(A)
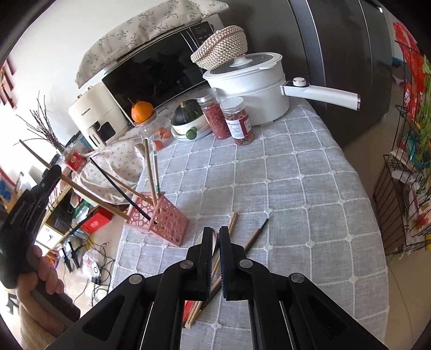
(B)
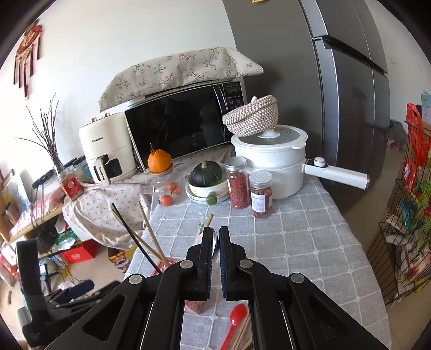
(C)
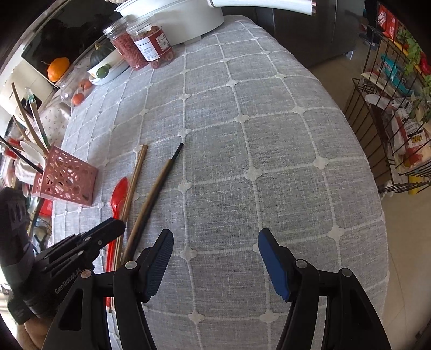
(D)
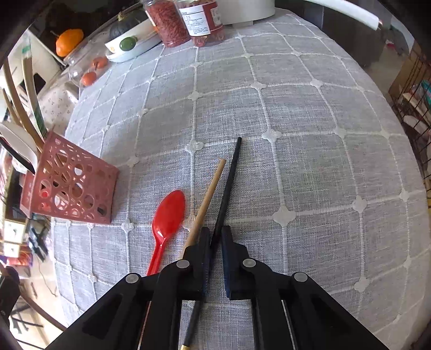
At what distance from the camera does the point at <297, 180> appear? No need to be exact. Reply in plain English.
The point at <297, 180> sits about 12cm away.
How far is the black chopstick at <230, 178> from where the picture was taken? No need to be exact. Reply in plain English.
The black chopstick at <230, 178> sits about 13cm away.
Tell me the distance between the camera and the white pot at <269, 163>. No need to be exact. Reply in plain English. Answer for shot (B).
About 41cm.
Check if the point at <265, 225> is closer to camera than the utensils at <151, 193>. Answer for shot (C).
yes
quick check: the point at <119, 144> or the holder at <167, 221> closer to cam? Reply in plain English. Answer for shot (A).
Should be the holder at <167, 221>.
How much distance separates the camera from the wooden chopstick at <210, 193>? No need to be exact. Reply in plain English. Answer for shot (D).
About 13cm.
